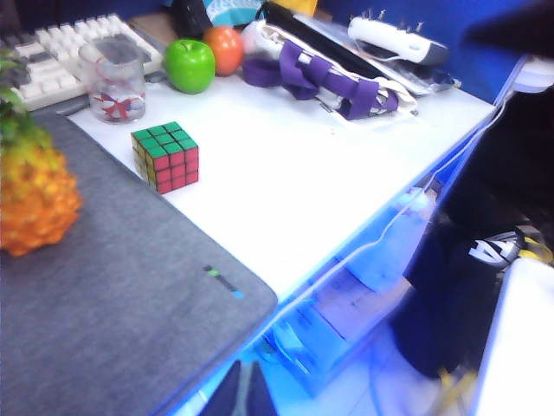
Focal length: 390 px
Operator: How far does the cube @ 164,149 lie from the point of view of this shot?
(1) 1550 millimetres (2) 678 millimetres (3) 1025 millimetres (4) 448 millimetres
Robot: (4) 448 millimetres
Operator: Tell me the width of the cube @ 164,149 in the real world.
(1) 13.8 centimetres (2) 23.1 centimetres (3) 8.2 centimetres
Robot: (3) 8.2 centimetres
